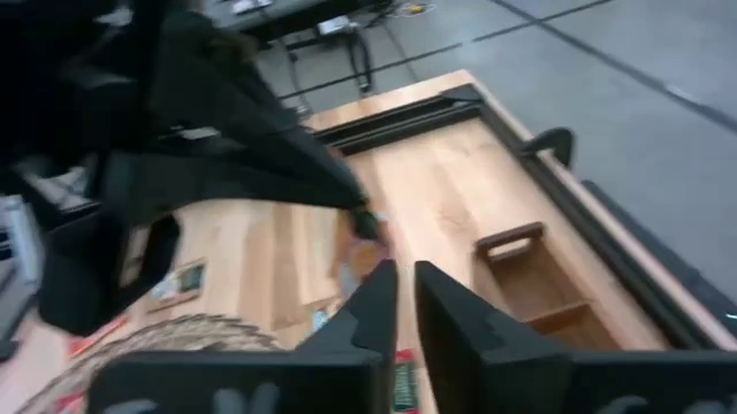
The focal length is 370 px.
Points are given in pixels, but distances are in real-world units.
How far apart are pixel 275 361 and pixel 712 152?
2.14 meters

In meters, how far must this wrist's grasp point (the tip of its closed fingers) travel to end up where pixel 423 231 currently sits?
0.37

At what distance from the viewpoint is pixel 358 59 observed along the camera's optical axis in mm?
1403

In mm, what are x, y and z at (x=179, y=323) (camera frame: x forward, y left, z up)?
(446, 228, -138)

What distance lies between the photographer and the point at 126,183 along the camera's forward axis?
0.13 meters

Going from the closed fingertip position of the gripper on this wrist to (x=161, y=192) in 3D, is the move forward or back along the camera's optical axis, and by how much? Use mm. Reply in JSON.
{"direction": "forward", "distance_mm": 23}

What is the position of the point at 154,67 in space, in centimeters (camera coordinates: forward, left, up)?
(11.5, 6.6, 4.4)

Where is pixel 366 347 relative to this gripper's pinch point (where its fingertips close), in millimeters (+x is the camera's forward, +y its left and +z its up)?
(-50, 11, -3)

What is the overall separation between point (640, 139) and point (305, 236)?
1847 mm

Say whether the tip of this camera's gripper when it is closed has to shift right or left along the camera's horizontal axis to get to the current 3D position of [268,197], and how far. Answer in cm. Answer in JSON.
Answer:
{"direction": "left", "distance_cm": 4.9}

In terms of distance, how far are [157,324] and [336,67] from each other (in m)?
2.87

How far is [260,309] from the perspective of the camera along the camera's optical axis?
1.434 feet

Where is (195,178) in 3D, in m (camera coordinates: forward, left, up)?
(0.134, 0.063, 0.011)

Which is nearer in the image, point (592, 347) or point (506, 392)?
point (506, 392)

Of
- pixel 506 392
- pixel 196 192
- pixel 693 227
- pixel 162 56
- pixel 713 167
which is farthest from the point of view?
pixel 713 167

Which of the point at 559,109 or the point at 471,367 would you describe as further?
the point at 559,109

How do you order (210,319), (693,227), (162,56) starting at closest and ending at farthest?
(162,56) < (210,319) < (693,227)

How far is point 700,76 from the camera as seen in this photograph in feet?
6.46

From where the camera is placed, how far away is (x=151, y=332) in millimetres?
443

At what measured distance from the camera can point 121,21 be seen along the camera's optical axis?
0.391 ft

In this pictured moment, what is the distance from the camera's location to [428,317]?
88 mm

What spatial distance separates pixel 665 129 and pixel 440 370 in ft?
7.19

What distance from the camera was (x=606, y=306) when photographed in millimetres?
351

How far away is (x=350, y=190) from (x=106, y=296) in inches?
4.12

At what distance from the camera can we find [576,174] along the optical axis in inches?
64.93

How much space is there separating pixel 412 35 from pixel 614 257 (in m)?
3.28

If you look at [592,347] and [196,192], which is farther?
[592,347]
